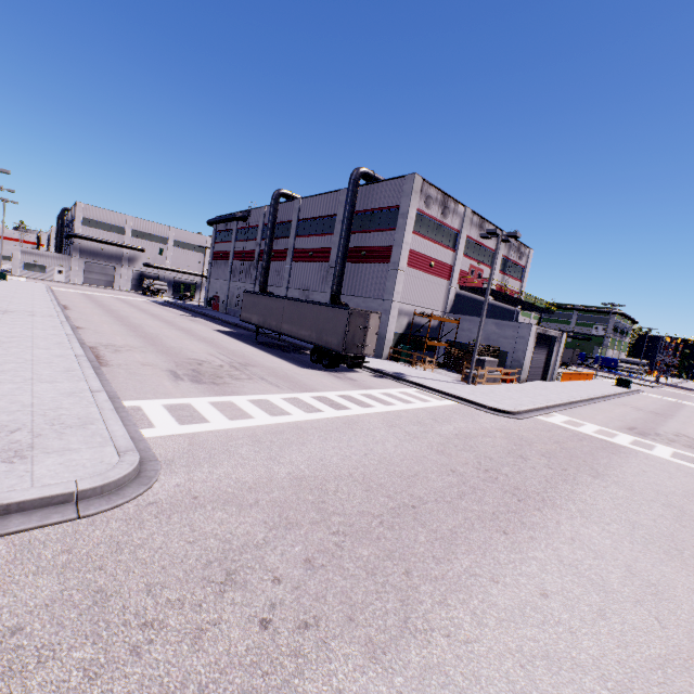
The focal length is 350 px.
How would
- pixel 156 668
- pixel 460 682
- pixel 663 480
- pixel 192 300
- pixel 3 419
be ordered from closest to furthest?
1. pixel 156 668
2. pixel 460 682
3. pixel 3 419
4. pixel 663 480
5. pixel 192 300

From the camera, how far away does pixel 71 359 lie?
42.5ft

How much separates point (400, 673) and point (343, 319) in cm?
1774

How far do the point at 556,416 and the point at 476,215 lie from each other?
22852mm

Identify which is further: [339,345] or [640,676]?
[339,345]

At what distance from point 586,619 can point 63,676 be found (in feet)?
21.0

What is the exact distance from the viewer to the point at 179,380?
1364cm

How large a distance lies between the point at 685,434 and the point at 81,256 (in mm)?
87075

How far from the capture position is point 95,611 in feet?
12.8

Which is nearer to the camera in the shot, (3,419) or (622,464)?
(3,419)

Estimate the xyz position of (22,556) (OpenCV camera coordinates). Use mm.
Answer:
(-4157, 2686, 4441)

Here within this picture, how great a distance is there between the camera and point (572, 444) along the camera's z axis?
46.0 feet

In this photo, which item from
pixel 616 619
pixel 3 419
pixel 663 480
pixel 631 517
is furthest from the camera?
pixel 663 480

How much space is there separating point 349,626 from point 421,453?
6.37m

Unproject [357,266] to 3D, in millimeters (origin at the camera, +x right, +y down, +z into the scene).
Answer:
(941, -7377, 31688)

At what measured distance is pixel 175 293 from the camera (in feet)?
258

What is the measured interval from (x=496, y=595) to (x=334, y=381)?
13647 mm

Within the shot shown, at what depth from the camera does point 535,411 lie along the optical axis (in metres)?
19.0

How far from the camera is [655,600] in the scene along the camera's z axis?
564 cm

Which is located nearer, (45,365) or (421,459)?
(421,459)

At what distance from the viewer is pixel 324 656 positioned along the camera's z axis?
3.83 metres

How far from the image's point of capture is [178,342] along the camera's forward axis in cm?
2216

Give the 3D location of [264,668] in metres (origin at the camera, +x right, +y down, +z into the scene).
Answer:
(-0.86, 3.34, 3.60)
